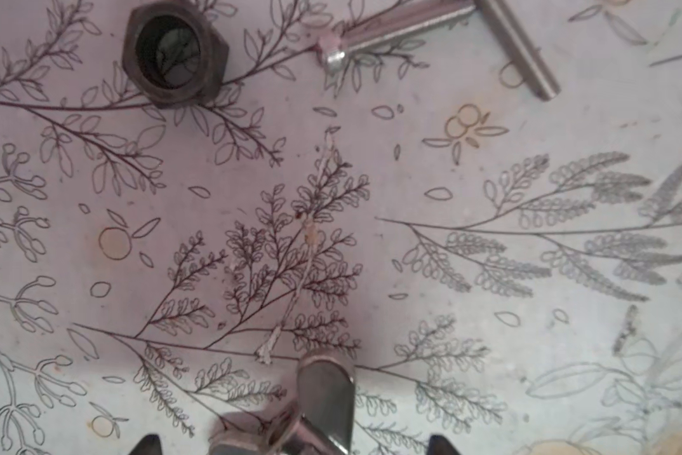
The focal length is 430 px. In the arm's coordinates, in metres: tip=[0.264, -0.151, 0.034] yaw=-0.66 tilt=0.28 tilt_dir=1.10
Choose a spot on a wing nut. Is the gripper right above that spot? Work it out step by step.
Wing nut: at (282, 441)
Going straight down, the gripper lands at: (304, 385)
Error right in the picture ~ -0.006 m
Error up in the picture ~ -0.015 m
Picture right, in the arm's axes = (cos(yaw), sin(yaw)) = (cos(-0.66), sin(-0.66)) = (0.790, -0.613)
Picture up, in the arm's axes = (-sin(yaw), cos(yaw)) = (0.613, 0.790)
Move = error right * picture right + error up * picture up = -0.006 * (0.790, -0.613) + (-0.015) * (0.613, 0.790) = (-0.014, -0.008) m
Goal = tip + move = (0.264, -0.151) + (-0.014, -0.008) = (0.250, -0.159) m
Length of the move = sqrt((-0.014)**2 + (-0.008)**2) = 0.016 m
Lined up (within 0.02 m)? 0.016 < 0.02, so yes
